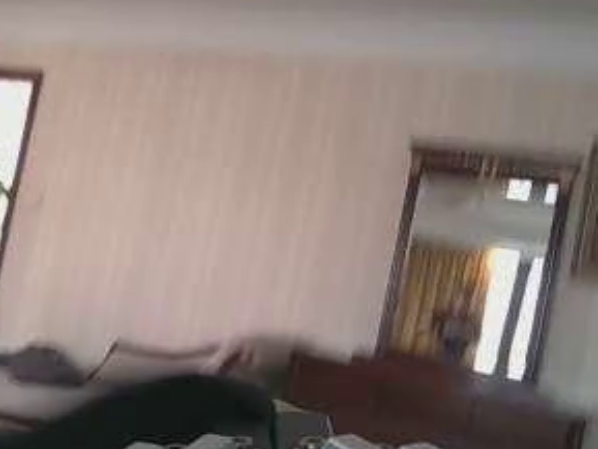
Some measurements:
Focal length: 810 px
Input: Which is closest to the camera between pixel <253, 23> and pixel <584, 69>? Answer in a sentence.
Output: Comparing pixel <253, 23> and pixel <584, 69>, the smaller distance from the camera belongs to pixel <584, 69>.
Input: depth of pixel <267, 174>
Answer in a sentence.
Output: Pixel <267, 174> sits 13.3 ft from the camera.
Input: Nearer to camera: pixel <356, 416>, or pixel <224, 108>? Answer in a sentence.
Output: Of pixel <356, 416> and pixel <224, 108>, the camera is closer to pixel <356, 416>.
